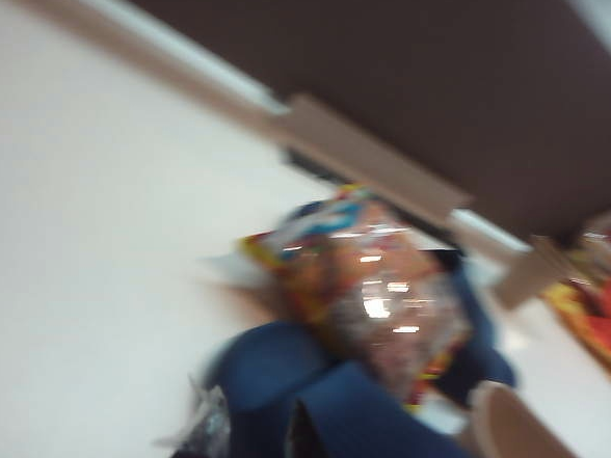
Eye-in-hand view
> what's the real distance the spot at pixel (531, 385) to the spot at pixel (463, 232)
I need it in inches. Leave out the unit.
13.7
> Can you tell how much farther the camera is from the spot at pixel (463, 232) than from the spot at pixel (417, 128) (inches)? Leave out the unit.
4.9
> Estimate how far from the lens the spot at pixel (531, 385) is. I need it in inches. Leave out the unit.
21.8
> How far does the camera sit from the spot at pixel (362, 197) (inches)? Leave out the unit.
15.3
